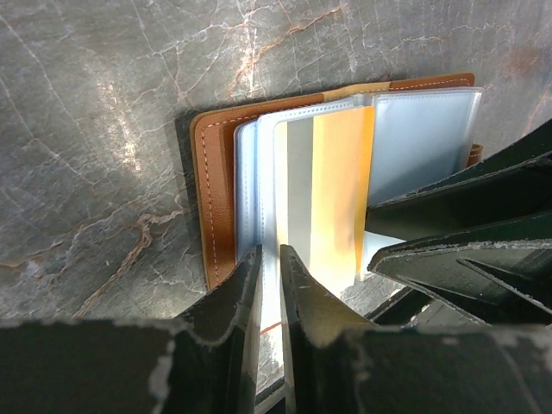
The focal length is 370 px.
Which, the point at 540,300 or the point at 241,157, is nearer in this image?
the point at 241,157

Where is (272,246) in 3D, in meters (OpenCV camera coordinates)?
(-0.002, 0.016, 0.150)

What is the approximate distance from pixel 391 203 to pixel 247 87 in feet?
0.292

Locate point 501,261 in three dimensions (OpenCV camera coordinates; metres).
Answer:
(0.094, 0.023, 0.155)

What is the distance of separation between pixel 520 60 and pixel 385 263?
21.9cm

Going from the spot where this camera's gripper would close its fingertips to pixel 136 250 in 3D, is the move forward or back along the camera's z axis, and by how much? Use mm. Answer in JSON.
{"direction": "back", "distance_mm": 25}

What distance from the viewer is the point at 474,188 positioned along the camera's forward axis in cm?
17.2

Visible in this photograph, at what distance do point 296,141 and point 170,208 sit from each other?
51mm

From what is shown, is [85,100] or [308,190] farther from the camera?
[308,190]

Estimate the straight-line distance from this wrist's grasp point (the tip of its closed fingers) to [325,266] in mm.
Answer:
37

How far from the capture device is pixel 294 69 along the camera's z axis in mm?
145

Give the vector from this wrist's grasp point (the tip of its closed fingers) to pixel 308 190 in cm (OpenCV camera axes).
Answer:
(1.5, -2.6, 0.2)

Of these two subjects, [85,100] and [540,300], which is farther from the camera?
[540,300]

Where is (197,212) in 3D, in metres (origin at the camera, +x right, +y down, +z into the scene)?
(-0.028, 0.002, 0.136)

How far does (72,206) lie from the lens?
0.108 m

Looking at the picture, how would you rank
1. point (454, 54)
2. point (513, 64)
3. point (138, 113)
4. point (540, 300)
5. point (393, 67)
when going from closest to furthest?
point (138, 113) → point (540, 300) → point (393, 67) → point (454, 54) → point (513, 64)

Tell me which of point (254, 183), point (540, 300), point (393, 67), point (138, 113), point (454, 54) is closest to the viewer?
point (138, 113)

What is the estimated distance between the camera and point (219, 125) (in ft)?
0.408

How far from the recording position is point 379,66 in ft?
0.578

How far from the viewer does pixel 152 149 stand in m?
0.118

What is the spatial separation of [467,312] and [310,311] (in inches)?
4.78

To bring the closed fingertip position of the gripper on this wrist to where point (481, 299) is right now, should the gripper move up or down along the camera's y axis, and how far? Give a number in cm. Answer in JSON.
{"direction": "down", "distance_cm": 2.4}

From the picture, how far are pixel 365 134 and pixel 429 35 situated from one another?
0.079 meters

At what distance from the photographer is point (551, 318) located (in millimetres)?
161

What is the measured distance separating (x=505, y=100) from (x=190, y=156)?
25.8 centimetres

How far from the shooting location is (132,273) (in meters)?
0.126

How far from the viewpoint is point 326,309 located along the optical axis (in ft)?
0.276
